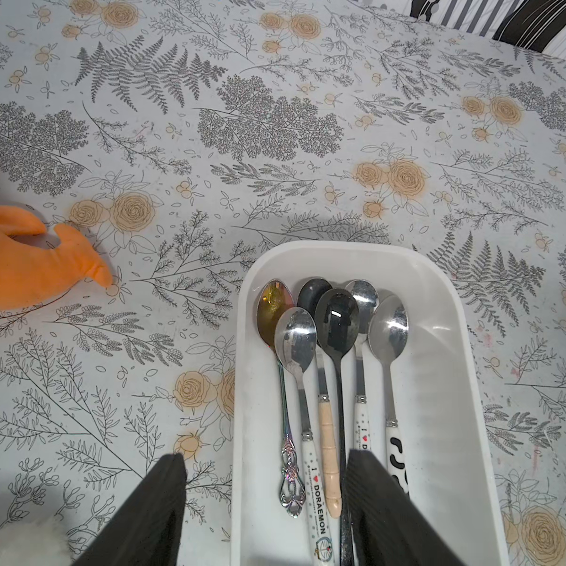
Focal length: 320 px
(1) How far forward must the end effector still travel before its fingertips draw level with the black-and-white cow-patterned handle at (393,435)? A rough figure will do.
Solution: About 12 cm.
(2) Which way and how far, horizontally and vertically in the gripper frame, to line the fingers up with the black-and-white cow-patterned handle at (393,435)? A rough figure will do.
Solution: Right: 11 cm, down: 13 cm.
